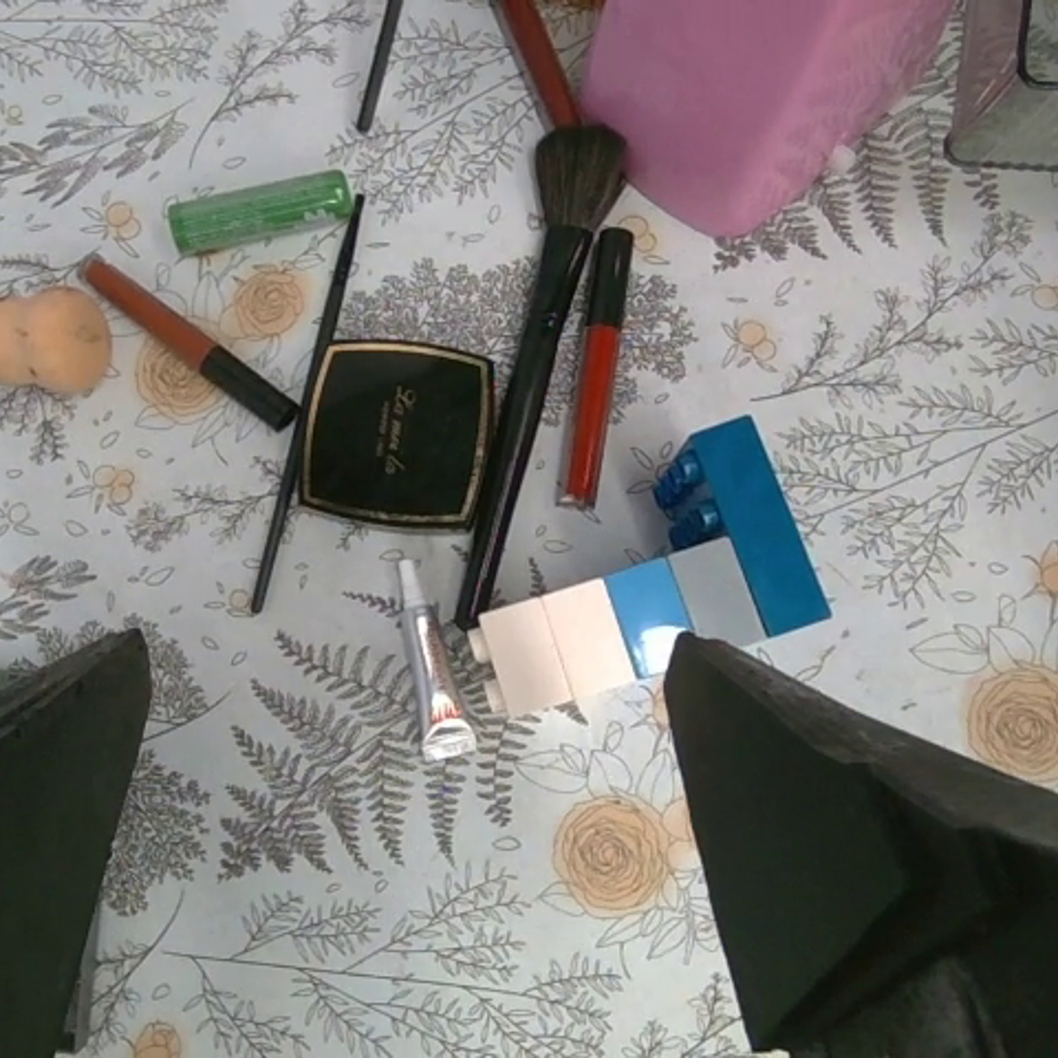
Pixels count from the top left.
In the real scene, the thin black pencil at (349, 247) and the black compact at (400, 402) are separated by 7cm, point to point.
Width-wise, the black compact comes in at 6cm.
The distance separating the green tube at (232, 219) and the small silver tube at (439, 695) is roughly 19cm.
